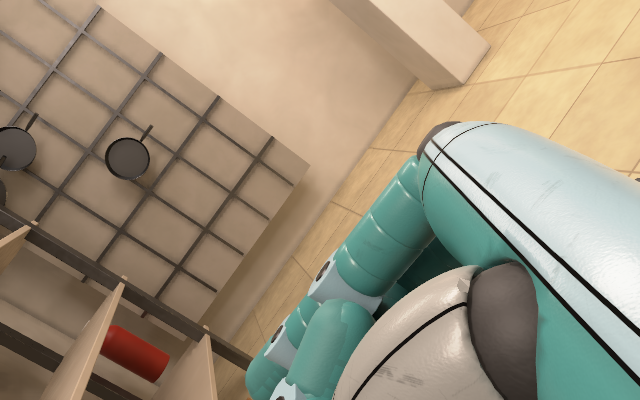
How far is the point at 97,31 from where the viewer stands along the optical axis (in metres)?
3.001

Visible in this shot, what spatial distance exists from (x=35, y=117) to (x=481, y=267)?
317.9 cm

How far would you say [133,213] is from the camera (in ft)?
10.328

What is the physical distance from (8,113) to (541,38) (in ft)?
9.131

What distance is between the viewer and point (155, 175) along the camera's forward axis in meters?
3.171

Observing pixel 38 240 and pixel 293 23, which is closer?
pixel 38 240

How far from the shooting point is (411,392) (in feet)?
0.286

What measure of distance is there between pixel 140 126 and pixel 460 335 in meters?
3.244

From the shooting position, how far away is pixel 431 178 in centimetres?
12.5

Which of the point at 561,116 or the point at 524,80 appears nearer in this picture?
the point at 561,116

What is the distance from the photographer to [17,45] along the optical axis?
2.914 metres

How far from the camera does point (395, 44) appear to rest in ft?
9.955

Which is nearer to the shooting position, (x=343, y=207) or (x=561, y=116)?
(x=561, y=116)

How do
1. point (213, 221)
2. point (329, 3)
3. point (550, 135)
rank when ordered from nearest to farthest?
point (550, 135) < point (213, 221) < point (329, 3)

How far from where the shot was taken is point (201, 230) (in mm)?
3276

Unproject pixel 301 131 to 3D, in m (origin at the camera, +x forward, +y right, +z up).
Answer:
(3.554, -0.122, 0.452)

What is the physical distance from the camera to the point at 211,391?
2151 millimetres

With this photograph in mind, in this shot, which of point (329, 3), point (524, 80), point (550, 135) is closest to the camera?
point (550, 135)

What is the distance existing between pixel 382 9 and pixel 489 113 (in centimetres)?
79.6

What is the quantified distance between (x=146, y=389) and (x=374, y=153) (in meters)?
2.085

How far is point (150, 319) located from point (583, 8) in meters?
2.832

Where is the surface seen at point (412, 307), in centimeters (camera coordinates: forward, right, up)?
(9.4, 1.6, -1.9)

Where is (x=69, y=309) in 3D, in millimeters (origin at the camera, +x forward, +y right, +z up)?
(3336, -1553, -679)
